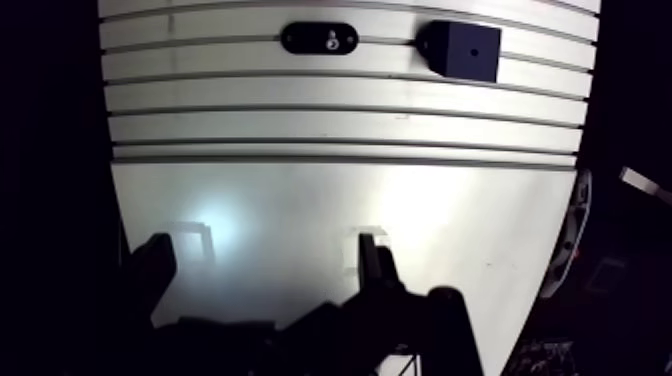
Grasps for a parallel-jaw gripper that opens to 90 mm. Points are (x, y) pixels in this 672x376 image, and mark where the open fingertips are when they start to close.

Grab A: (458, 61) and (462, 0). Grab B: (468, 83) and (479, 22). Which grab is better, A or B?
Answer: B

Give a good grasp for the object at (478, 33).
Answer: [[455, 83], [459, 18]]

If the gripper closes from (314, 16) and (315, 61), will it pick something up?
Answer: Yes

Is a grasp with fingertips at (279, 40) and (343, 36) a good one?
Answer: No

